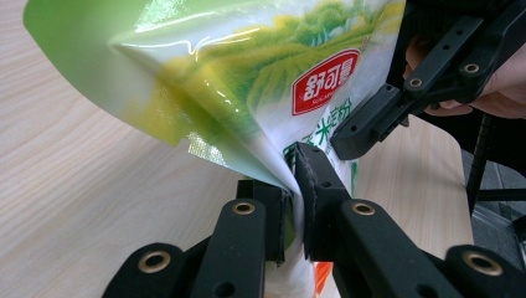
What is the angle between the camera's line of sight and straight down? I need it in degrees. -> Around 44°
